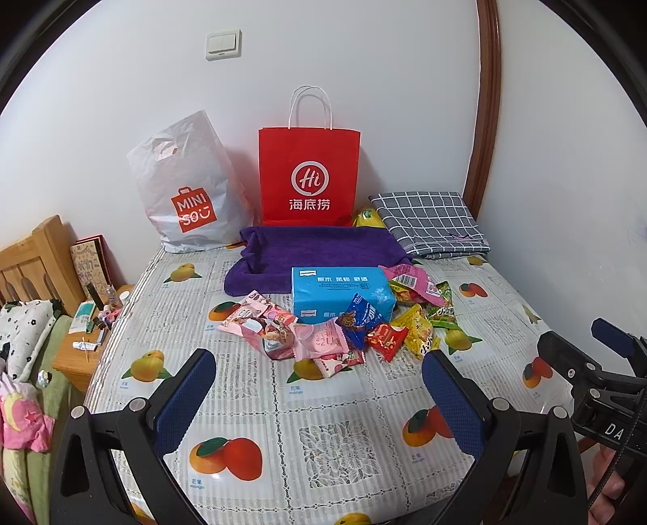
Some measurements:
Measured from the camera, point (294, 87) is 48.0 centimetres away.
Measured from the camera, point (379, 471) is 20.3 centimetres away.
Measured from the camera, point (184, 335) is 34.3 centimetres away.
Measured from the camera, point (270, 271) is 48.7 centimetres away.
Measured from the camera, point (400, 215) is 63.6 centimetres away.
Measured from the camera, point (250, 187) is 62.1 centimetres away.
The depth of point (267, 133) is 45.1 centimetres.
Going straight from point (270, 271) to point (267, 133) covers 29.6 centimetres.
